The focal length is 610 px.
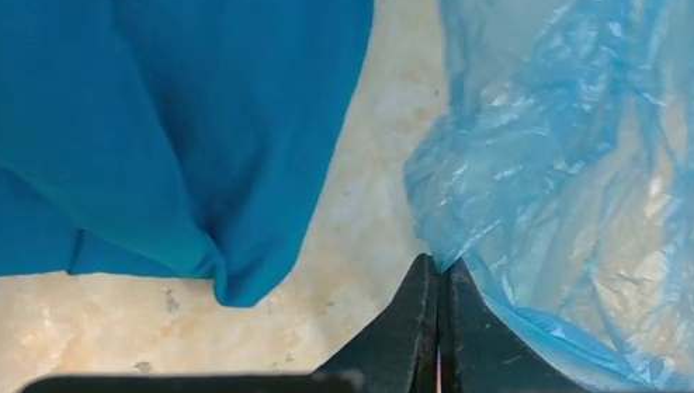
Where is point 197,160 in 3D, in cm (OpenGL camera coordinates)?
(-4.3, 1.0, -18.6)

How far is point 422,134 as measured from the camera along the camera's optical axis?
28.5cm

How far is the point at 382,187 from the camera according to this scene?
0.278 meters

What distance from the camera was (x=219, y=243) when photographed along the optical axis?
21.6 cm

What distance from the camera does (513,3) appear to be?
284 millimetres

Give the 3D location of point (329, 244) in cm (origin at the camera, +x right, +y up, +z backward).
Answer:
(-0.6, -2.1, -26.9)

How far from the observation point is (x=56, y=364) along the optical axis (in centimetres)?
22.2

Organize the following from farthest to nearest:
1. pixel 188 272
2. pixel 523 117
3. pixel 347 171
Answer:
pixel 523 117 > pixel 347 171 > pixel 188 272

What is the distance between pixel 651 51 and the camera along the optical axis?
31.1cm

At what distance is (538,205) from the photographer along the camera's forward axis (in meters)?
0.297

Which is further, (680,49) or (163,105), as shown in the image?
(680,49)

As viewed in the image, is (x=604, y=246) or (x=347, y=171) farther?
(x=604, y=246)

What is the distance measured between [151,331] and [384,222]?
10.7 centimetres

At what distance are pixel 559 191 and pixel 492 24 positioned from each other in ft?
0.298

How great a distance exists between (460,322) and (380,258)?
180 millimetres

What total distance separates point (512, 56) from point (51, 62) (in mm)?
210

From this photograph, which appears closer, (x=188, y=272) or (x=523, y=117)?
(x=188, y=272)

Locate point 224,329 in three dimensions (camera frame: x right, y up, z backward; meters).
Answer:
(-0.047, -0.052, -0.250)

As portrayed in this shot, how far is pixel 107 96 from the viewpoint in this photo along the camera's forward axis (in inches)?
5.80

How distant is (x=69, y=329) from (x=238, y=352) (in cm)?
6.2

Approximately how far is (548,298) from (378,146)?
0.120 m

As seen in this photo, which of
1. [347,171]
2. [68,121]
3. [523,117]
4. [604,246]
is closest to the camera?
[68,121]

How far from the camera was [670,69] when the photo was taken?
1.049ft
